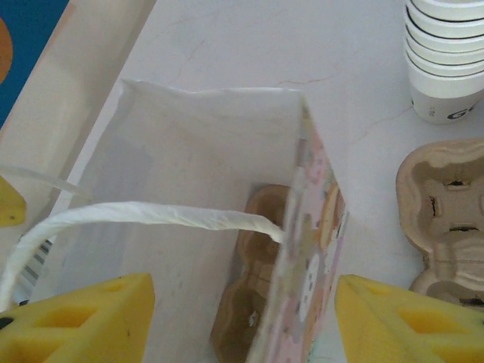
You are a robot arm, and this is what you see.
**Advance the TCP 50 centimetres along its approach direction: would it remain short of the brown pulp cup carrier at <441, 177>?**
Nope

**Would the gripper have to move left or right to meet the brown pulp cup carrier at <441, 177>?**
Right

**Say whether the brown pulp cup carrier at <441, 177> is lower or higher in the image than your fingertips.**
Higher

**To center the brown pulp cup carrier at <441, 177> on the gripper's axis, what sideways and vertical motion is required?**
Right 19.2 centimetres / down 5.3 centimetres

